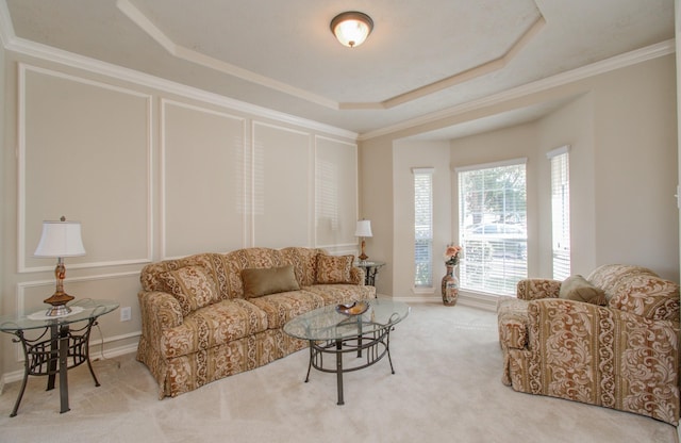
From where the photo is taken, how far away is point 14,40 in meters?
2.56

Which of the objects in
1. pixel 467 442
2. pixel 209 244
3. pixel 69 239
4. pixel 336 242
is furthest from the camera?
pixel 336 242

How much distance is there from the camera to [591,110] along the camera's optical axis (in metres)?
3.19

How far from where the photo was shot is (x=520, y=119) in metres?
4.12

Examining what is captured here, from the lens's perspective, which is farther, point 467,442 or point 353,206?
point 353,206

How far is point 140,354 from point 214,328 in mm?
972

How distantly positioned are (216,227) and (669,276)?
4.43 metres

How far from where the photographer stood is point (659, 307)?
79.7 inches

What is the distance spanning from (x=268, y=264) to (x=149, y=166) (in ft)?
5.38

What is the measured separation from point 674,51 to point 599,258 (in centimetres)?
187

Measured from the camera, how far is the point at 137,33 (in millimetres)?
2549

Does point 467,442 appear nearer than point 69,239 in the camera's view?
Yes

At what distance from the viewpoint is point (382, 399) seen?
2.28 metres

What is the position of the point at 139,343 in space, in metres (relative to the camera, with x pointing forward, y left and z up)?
(3.00, 1.89, -1.15)

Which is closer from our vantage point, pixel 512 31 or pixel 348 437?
pixel 348 437

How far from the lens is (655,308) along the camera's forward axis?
2.03 meters

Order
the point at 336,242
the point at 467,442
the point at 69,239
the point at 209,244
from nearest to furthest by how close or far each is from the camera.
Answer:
the point at 467,442 → the point at 69,239 → the point at 209,244 → the point at 336,242

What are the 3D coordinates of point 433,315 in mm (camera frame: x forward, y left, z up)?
(4285, -1255, -1269)

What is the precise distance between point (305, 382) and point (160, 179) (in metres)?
2.49

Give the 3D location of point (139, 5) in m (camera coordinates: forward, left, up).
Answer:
(2.33, 1.47, 1.58)

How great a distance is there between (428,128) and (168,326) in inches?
158

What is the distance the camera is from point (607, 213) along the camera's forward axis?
3057 millimetres

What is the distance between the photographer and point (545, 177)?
4066 millimetres
